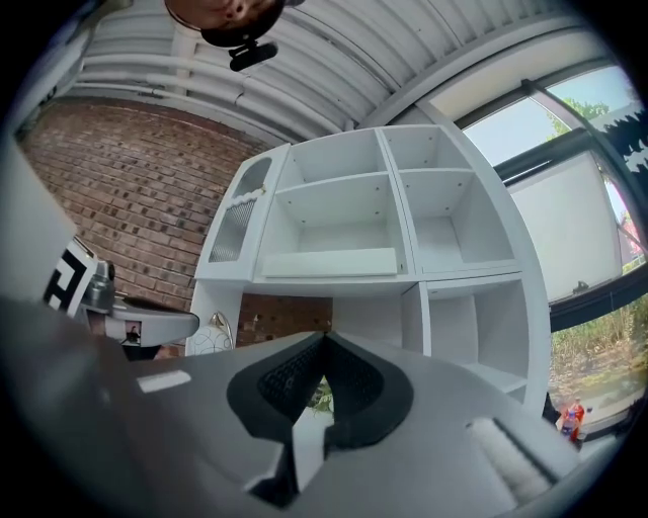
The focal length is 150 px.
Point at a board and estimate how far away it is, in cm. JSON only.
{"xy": [329, 264], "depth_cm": 33.7}
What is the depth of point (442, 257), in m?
0.489
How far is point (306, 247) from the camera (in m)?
0.676
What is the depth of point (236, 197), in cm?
56.0
